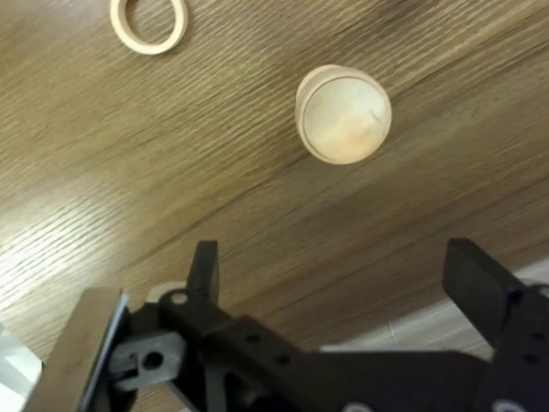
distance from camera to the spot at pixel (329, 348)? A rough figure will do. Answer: 363mm
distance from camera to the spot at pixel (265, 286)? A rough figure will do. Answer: 336mm
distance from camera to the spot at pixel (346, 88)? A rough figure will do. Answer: 214mm
